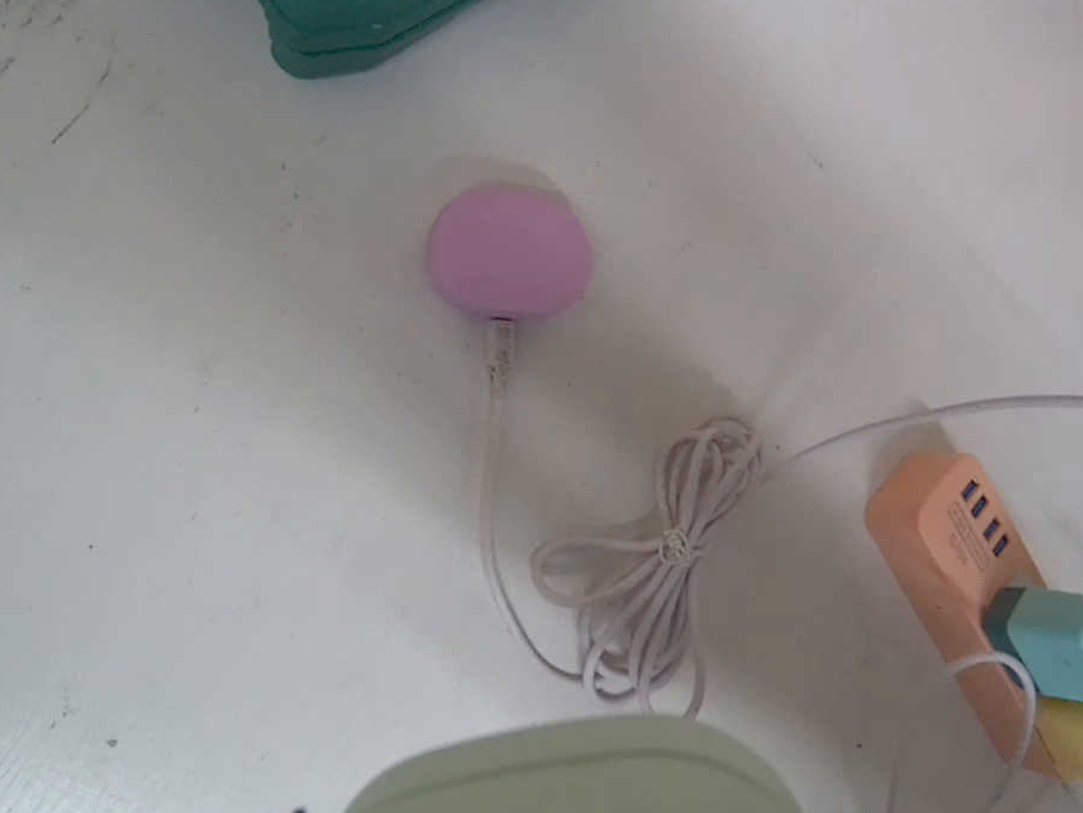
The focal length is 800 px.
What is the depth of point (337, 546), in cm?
27.1
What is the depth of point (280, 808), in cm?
25.8
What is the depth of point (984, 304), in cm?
41.9
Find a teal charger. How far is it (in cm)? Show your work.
Location: (1046, 626)
Opposite edges: (1052, 698), (1068, 591)
Size in pixels = sqrt((1068 - 1052)^2 + (698 - 591)^2) = 108 px
True size: about 4.5 cm
Depth = focal length * true size / size in pixels = 800 * 4.5 / 108 = 33.3 cm
